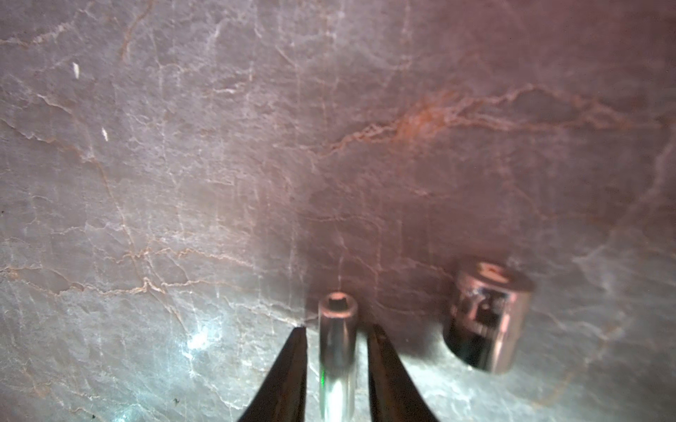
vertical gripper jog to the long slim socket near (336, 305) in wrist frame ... 18 millimeters up
